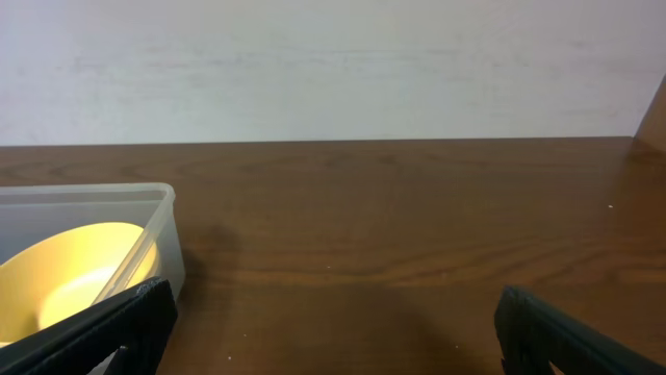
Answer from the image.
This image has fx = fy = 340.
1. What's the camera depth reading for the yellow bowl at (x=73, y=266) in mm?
294 millimetres
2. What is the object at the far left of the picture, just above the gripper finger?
A grey plastic bin holding something yellow and rounded
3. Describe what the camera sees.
A brown wooden surface fills most of the view, with a pale wall behind it. On the left is a grey bin with a yellow, rounded object in it, partly cut off by the edge of the photo. Dark gripper fingers reach in from the bottom corners, and the middle of the surface is empty.
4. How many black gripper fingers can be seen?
Two black gripper fingers can be seen.
